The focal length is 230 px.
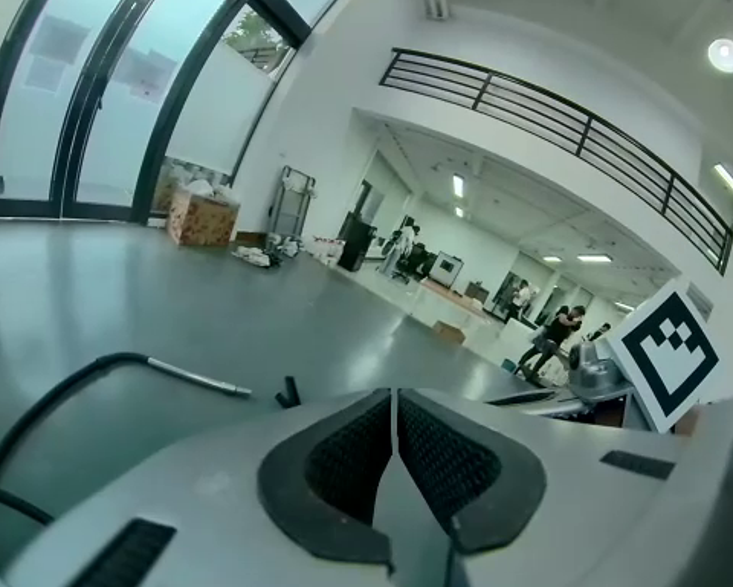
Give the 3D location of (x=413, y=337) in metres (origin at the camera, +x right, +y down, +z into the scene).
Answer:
(0.501, 0.479, 2.468)

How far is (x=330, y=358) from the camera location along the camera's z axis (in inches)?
60.69

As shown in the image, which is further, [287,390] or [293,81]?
[293,81]

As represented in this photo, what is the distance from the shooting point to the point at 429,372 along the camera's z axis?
6.233 ft

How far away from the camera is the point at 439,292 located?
3044 millimetres

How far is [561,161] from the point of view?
1921 millimetres

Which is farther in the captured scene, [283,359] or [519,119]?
[519,119]

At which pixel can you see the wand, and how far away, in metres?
[200,381], 0.907 metres

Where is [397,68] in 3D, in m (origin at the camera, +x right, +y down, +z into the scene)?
(0.394, -3.456, 2.624)

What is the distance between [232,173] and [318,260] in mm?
1721

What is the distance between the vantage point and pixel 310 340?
1.63m

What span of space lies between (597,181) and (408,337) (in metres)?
2.95

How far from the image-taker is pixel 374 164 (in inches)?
185.06

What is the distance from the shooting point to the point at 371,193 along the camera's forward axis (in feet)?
17.42

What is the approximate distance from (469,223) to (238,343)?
21.826 feet

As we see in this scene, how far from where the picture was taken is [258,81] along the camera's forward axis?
1883 mm

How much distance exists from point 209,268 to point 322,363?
1.30 meters

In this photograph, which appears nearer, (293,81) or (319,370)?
(319,370)
